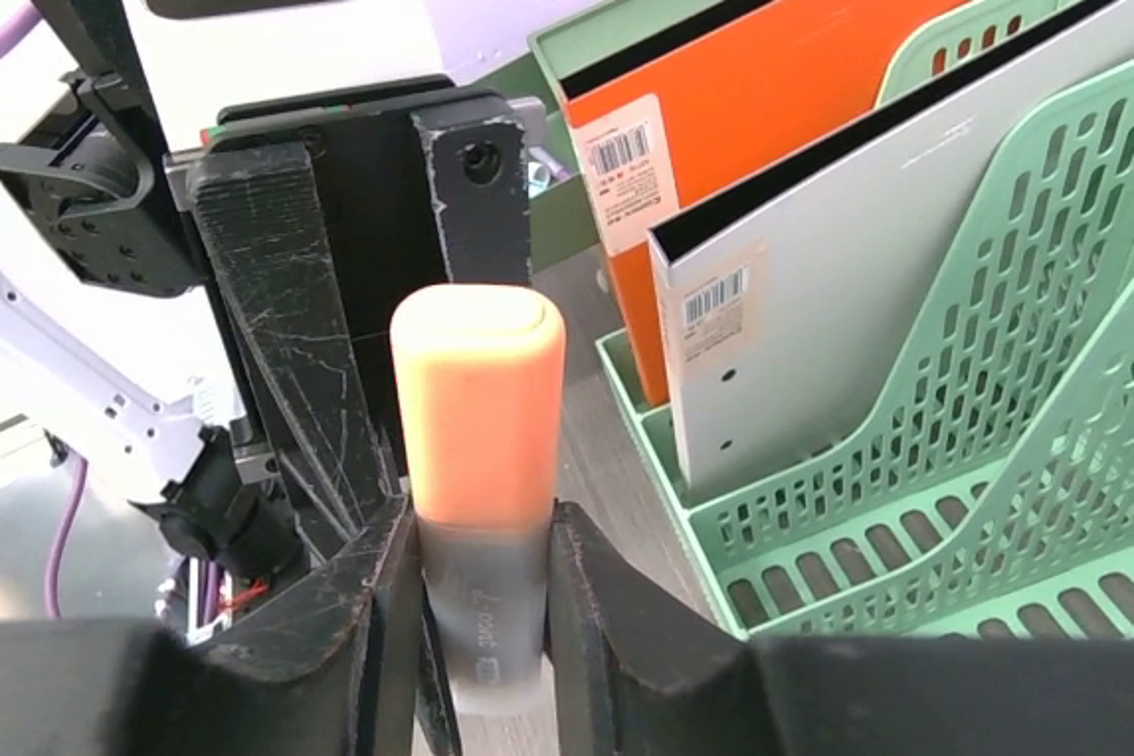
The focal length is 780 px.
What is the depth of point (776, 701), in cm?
3.9
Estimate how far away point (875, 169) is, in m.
0.287
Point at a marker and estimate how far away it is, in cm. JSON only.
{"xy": [475, 349], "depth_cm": 10.5}
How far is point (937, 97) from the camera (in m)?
0.276
